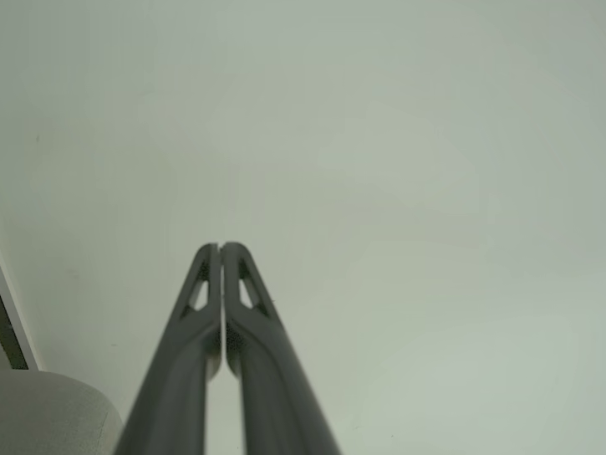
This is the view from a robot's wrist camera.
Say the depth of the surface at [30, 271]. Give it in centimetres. The distance from the camera to the surface at [30, 271] is 72.1 cm.
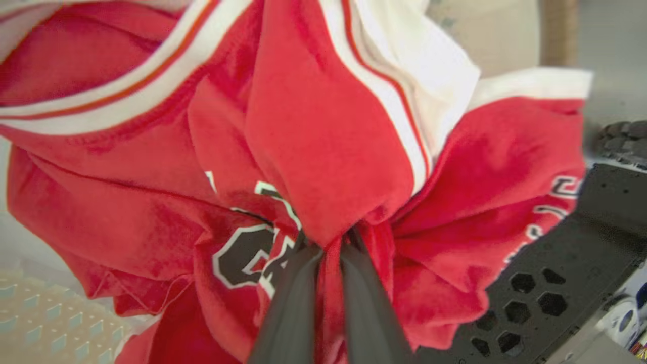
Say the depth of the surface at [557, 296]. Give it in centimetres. The distance from the camera to the surface at [557, 296] is 46.2 cm.
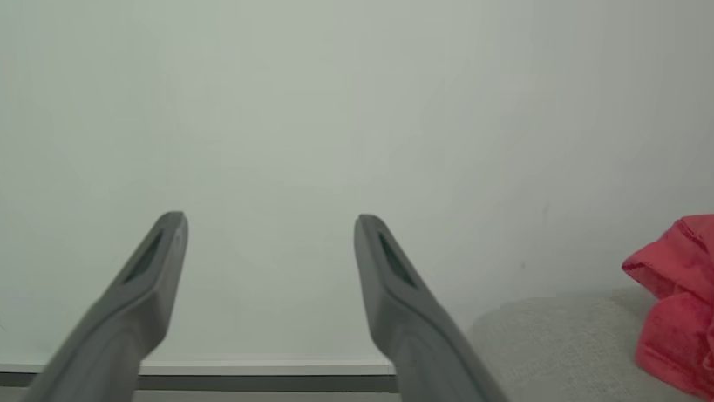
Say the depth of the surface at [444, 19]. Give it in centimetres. The distance from the camera to the surface at [444, 19] is 56.7 cm.
